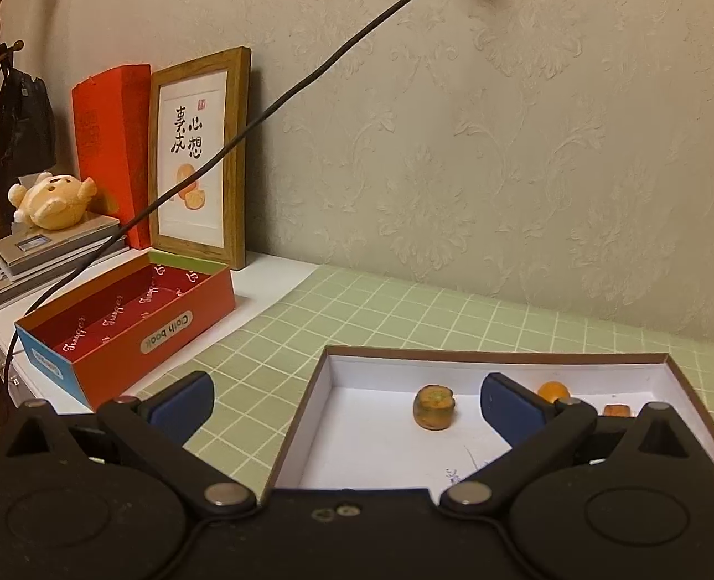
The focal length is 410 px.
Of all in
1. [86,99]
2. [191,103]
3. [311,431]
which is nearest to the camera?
[311,431]

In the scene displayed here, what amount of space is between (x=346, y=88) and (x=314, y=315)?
30.7 centimetres

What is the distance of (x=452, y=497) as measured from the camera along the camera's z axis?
0.197 ft

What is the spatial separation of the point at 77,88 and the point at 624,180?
1010 mm

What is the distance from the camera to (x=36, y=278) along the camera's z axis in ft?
1.857

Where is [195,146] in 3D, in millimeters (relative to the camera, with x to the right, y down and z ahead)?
(-267, -235, 612)

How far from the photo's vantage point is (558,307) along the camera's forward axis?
19.35 inches

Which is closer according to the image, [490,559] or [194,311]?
[490,559]

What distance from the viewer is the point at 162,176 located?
2.210 ft

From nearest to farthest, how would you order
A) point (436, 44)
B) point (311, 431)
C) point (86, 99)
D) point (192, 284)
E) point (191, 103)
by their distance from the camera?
point (311, 431), point (436, 44), point (192, 284), point (191, 103), point (86, 99)

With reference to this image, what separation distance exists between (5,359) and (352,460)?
52.5 centimetres

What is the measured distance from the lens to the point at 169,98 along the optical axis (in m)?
0.619

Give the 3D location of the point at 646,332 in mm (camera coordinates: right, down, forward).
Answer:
(353, 54, 411)

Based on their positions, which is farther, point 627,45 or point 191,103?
point 191,103

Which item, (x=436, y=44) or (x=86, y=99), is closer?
(x=436, y=44)

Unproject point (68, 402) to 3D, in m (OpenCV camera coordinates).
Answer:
(-0.293, 0.117, 0.333)

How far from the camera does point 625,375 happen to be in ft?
1.036

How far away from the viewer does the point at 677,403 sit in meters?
0.272

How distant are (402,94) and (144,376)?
45.1 centimetres

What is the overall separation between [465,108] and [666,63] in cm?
26.0

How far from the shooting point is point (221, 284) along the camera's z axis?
0.476 meters

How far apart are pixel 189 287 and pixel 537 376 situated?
445mm

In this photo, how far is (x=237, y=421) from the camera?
12.94 inches
